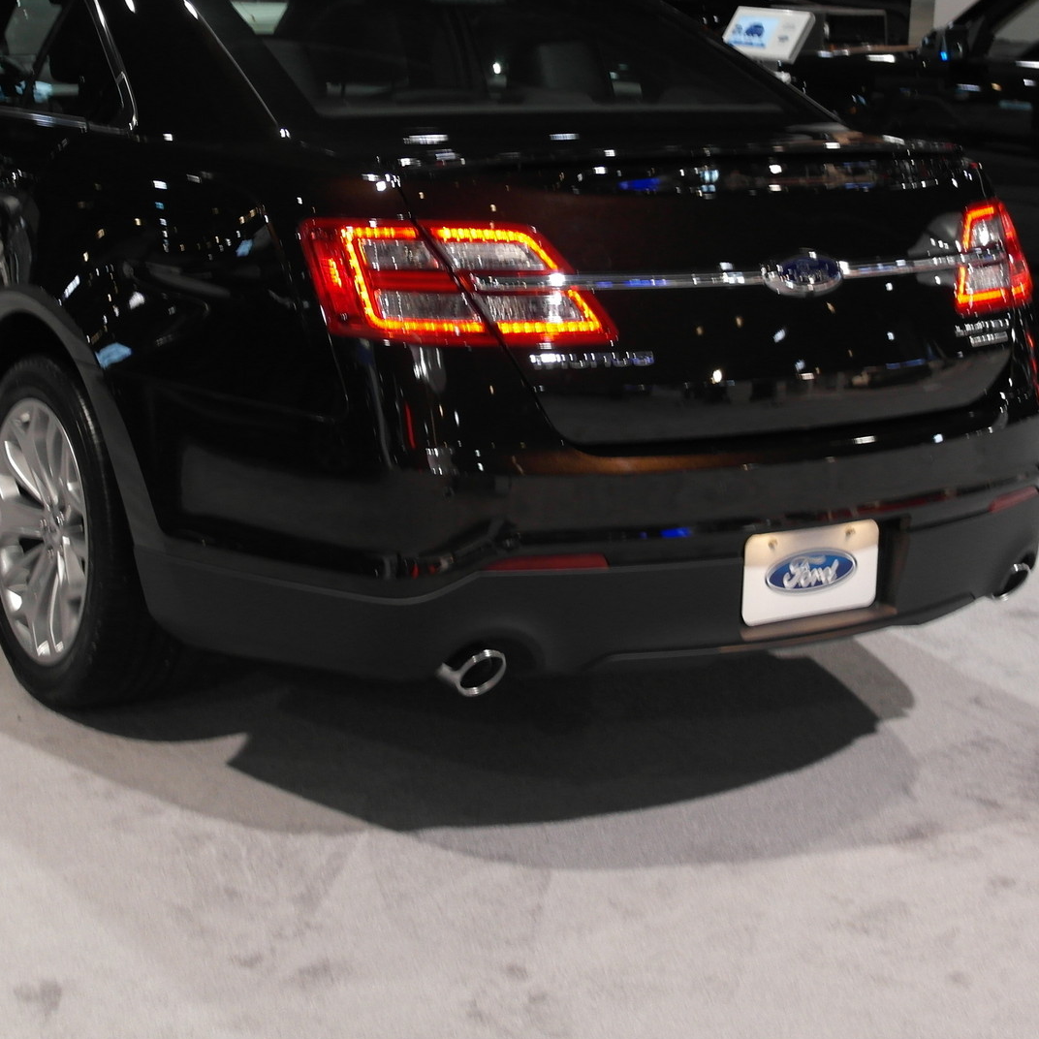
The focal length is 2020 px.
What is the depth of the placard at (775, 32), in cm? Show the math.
Edges: (722, 34), (809, 33)
True size ≈ 36.5 cm
Size in pixels = √((809 - 722)² + (34 - 33)²) = 87 px
Depth = focal length · true size / size in pixels = 2020 · 36.5 / 87 = 847.5 cm
